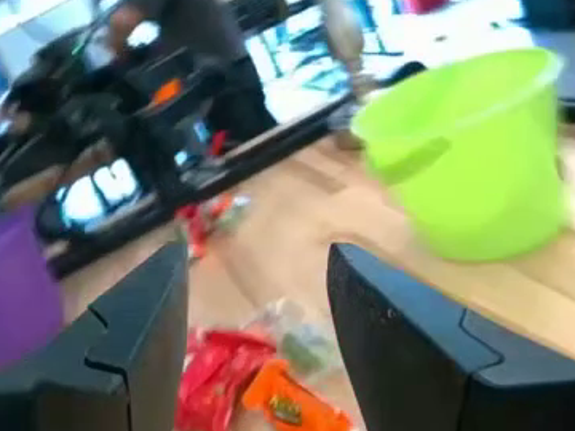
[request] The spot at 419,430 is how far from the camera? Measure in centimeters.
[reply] 7.7 cm or so.
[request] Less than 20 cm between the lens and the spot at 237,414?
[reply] nope
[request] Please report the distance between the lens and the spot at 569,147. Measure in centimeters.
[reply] I'd estimate 48.7 cm.
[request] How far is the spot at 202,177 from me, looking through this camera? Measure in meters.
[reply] Its depth is about 0.780 m.
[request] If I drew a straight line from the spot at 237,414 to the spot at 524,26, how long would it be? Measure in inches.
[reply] Straight line: 152.4 in.
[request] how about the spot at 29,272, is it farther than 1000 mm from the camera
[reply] nope
